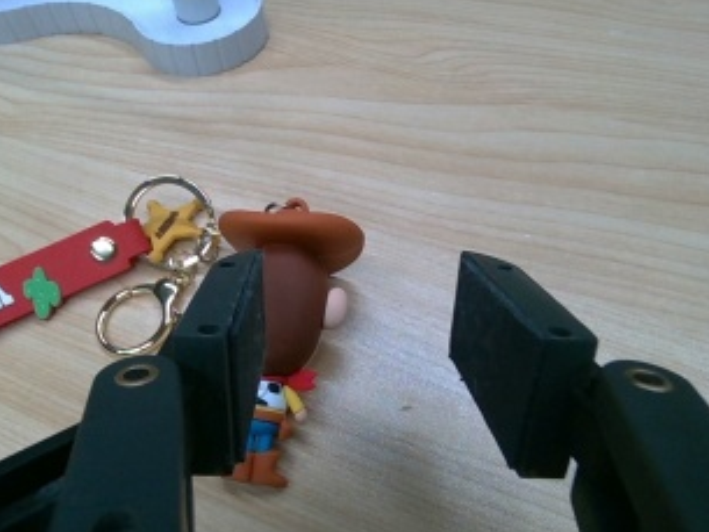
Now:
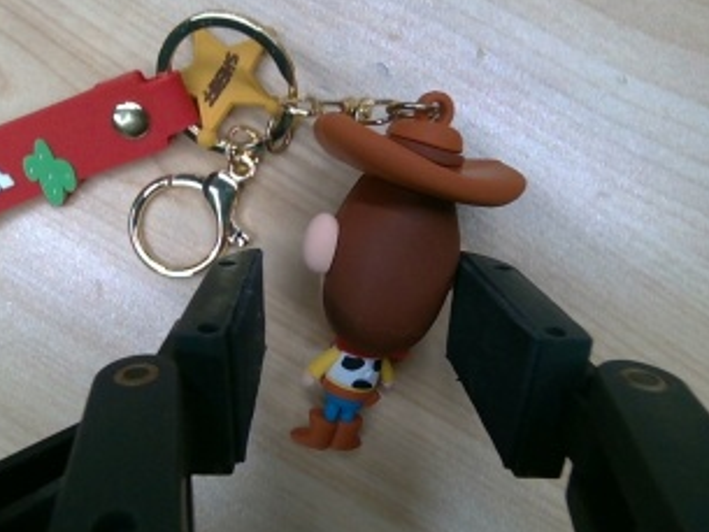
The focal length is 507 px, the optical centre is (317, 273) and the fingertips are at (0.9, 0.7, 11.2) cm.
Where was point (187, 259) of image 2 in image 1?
[138, 342]
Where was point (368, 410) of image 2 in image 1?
[283, 441]
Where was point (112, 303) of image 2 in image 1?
[75, 385]
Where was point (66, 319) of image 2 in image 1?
[33, 404]
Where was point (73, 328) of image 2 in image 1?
[38, 410]
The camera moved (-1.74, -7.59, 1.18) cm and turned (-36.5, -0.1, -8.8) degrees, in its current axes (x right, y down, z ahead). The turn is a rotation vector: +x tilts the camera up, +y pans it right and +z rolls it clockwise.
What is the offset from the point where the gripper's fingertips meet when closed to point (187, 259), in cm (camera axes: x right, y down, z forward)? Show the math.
In image 1: (138, 342)
Lens distortion: small
Without the rotation = (138, 342) rotated by (36.5, 0.1, 8.8) degrees = (131, -39)
Disparity in y = -39 - 259 = -298 px
Pixels from centre = -39 - 273 = -312 px
Depth = (focal length * move down - pixels from centre * move ahead) / disparity = (507 * (-7.59) - (-312) * 1.18) / (-298) = (-3848.13 - (-368.16)) / (-298) = -3479.97 / (-298) = 11.7 cm
Right of the camera = (x - centre x) * depth / focal length = (187 - 317) * 11.7 / 507 = -3.0 cm
Down from the camera = (y - centre y) * depth / focal length = (259 - 273) * 11.7 / 507 = -0.3 cm
From the fingertips = (right, down, depth) - fingertips = (-3.0, -0.3, 11.7) - (0.9, 0.7, 11.2) = (-3.9, -1.0, 0.5) cm
If I closed now, would that point be between the fingertips? maybe
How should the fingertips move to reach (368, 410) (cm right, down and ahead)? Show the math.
In image 1: (283, 441)
Lens distortion: small
Without the rotation = (283, 441) rotated by (36.5, 0.1, 8.8) degrees = (284, 101)
Disparity in y = 101 - 410 = -309 px
Pixels from centre = 101 - 273 = -172 px
Depth = (focal length * move down - pixels from centre * move ahead) / disparity = (507 * (-7.59) - (-172) * 1.18) / (-309) = (-3848.13 - (-202.96)) / (-309) = -3645.17 / (-309) = 11.8 cm
Right of the camera = (x - centre x) * depth / focal length = (368 - 317) * 11.8 / 507 = 1.2 cm
Down from the camera = (y - centre y) * depth / focal length = (410 - 273) * 11.8 / 507 = 3.2 cm
From the fingertips = (right, down, depth) - fingertips = (1.2, 3.2, 11.8) - (0.9, 0.7, 11.2) = (0.3, 2.5, 0.6) cm
If I closed now, would that point be between the fingertips? no
